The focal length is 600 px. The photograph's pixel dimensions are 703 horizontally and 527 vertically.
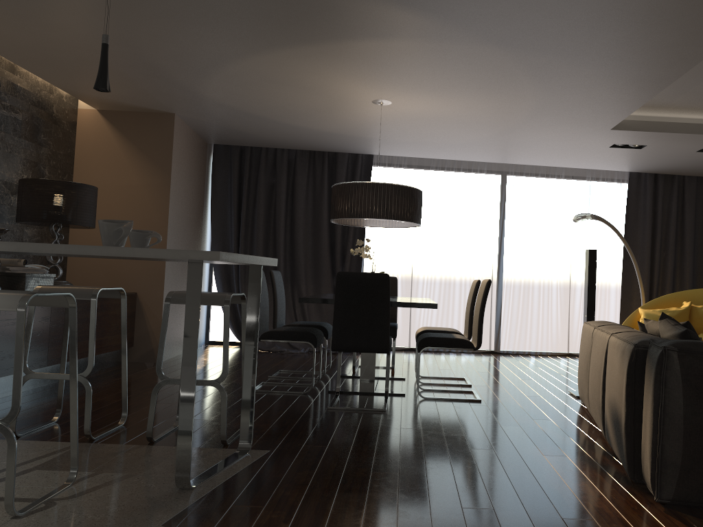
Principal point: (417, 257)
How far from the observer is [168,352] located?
6.25m

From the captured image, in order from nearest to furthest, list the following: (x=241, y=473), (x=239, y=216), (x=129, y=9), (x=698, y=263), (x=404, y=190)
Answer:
(x=241, y=473) → (x=129, y=9) → (x=404, y=190) → (x=239, y=216) → (x=698, y=263)

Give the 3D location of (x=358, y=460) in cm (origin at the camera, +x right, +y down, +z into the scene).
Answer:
(-30, 102, 304)

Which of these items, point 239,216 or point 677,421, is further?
point 239,216

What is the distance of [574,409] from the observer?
461cm

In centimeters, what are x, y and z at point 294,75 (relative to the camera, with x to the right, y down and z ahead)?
(-97, -144, 476)

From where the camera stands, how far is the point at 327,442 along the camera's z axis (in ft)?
11.0

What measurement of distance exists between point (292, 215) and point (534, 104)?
3.70 m

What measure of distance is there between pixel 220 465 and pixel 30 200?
11.1ft

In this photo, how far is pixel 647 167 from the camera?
7644mm

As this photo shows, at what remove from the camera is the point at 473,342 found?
5.00 metres

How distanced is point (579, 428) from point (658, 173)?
5.03 metres

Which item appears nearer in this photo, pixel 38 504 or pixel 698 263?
pixel 38 504

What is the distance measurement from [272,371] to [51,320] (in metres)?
1.94

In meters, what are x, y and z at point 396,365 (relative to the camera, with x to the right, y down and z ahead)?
(-0.24, 1.18, 6.59)

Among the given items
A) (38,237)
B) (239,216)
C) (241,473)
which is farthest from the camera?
(239,216)

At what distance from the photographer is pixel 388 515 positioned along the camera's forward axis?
2341 mm

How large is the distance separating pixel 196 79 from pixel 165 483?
3493 millimetres

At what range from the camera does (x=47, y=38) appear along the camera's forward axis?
13.9 feet

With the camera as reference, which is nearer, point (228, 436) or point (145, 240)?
point (145, 240)

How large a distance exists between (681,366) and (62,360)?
335cm

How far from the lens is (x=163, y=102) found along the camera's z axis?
5.71 metres

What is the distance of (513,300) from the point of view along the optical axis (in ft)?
27.0
